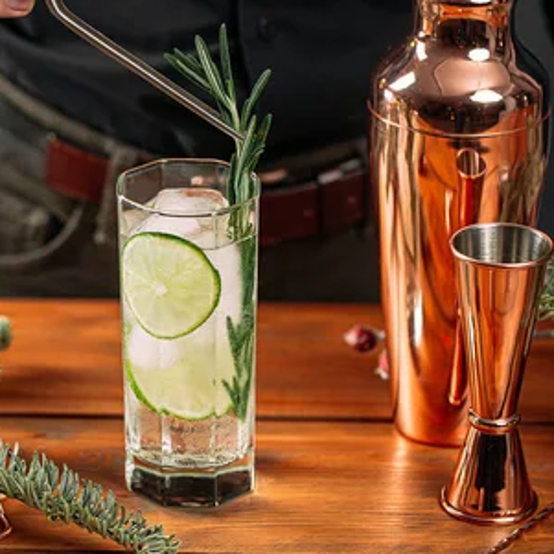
- how wide would u say the lime slice located at (179, 374) is
- Looks like 49 millimetres.
- how wide would u say the cocktail drink is
- Looks like 59 millimetres.
- How long is the rosemary sprig located at (236, 190) please?
- Around 174 millimetres long.
- How far does the cocktail drink extend at its longest?
- Best guess, 152 millimetres.
- From the camera, how far is the lime slice located at (179, 374)?
- The lime slice located at (179, 374) sits about 953 millimetres away.
